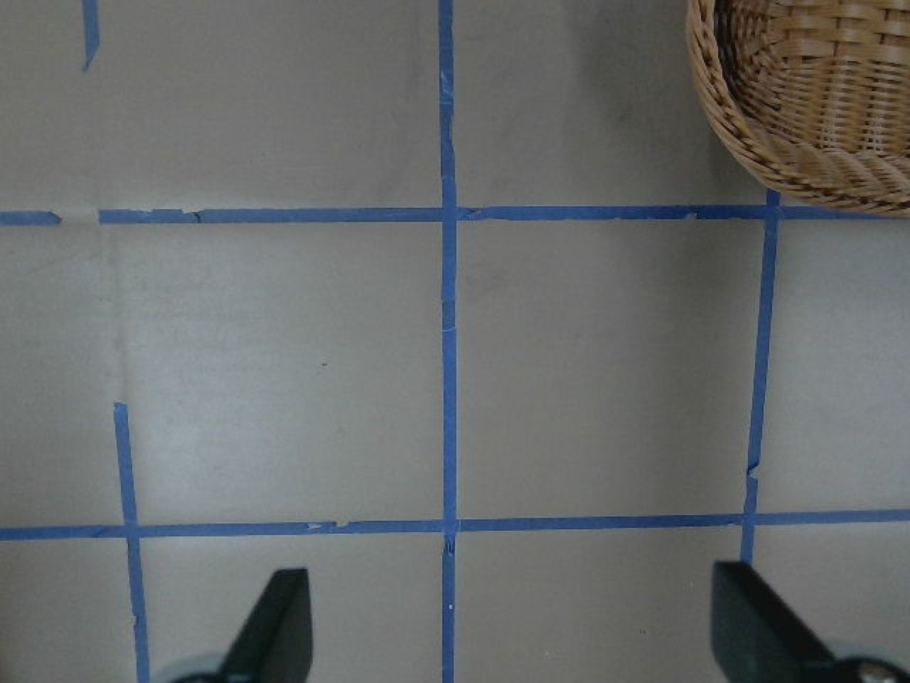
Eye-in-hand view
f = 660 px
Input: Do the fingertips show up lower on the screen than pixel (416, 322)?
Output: yes
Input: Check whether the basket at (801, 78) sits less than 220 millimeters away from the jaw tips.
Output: no
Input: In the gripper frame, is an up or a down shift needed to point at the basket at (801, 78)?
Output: up
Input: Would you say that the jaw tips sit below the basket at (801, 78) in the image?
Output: yes
